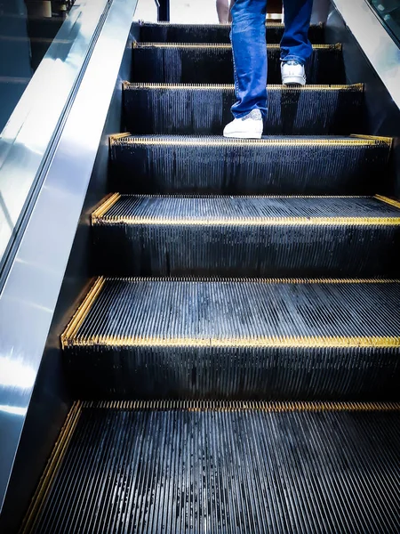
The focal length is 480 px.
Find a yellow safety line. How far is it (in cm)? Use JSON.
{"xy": [233, 86], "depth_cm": 194.1}
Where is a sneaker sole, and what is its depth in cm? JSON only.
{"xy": [243, 135], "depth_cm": 179.5}
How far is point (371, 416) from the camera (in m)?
1.281
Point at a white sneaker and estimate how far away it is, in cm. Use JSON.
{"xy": [245, 126], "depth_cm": 178.6}
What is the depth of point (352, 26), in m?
2.081
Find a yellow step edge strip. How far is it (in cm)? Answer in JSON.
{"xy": [245, 143], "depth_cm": 168.7}
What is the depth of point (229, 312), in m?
1.360
